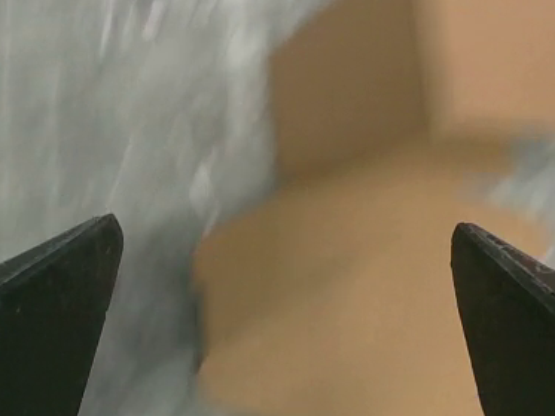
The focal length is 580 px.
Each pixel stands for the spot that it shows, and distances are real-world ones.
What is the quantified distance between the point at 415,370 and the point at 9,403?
0.676ft

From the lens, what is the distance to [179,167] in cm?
22.7

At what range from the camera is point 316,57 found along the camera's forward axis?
0.22m

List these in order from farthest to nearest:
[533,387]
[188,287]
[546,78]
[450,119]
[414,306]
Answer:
[414,306] > [188,287] > [546,78] > [450,119] > [533,387]

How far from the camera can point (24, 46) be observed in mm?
204

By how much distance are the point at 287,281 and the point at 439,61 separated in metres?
0.12

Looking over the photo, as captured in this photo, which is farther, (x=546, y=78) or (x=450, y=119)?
(x=546, y=78)

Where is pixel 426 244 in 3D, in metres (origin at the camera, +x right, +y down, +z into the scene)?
(0.072, 0.017, 0.278)

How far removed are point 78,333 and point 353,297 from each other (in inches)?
5.88

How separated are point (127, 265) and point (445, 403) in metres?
0.16

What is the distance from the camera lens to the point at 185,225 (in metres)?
0.23

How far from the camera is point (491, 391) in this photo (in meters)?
0.12

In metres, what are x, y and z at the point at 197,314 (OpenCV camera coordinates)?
(-0.030, 0.040, 0.225)

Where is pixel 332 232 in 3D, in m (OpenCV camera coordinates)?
(0.024, 0.010, 0.253)

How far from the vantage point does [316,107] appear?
219 mm

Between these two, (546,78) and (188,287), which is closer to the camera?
(546,78)

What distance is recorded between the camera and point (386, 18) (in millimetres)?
182

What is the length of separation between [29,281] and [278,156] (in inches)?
5.95

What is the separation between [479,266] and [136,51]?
6.18 inches

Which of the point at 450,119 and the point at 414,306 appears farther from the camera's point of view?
the point at 414,306

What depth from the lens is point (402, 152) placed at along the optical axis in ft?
0.61

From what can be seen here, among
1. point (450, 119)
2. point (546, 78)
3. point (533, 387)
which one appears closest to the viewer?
point (533, 387)

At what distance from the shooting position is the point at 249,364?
233mm
